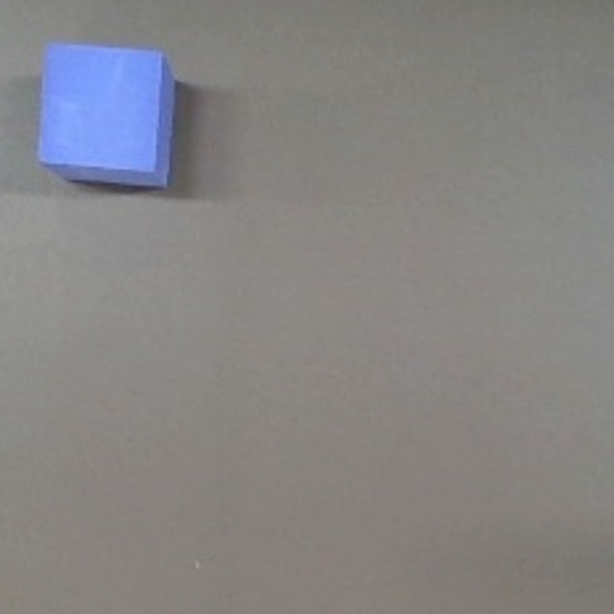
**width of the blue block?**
approximately 64 millimetres

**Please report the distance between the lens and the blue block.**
approximately 513 millimetres

